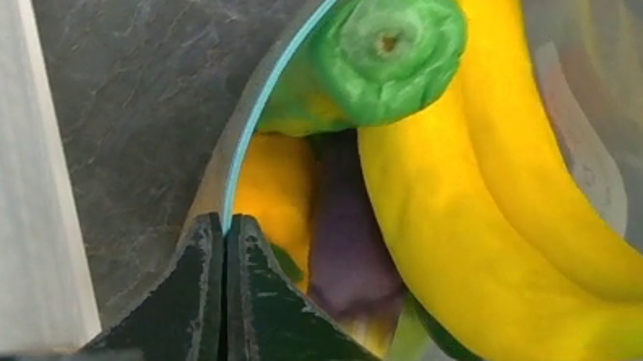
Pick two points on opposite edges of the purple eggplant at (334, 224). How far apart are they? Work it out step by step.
True size ≈ 5.2 cm
Endpoints: (318, 174), (365, 315)
Size in pixels = √((365 − 318)² + (315 − 174)²) = 149 px
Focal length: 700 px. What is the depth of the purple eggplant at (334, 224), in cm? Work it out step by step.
Distance from the camera = focal length × true size ÷ size in pixels = 700 × 5.2 ÷ 149 = 24.4 cm
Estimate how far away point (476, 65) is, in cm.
23.1
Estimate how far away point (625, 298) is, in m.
0.188
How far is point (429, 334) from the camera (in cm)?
22.5
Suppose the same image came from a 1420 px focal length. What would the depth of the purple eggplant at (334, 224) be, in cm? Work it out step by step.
Distance from the camera = focal length × true size ÷ size in pixels = 1420 × 5.2 ÷ 149 = 49.6 cm
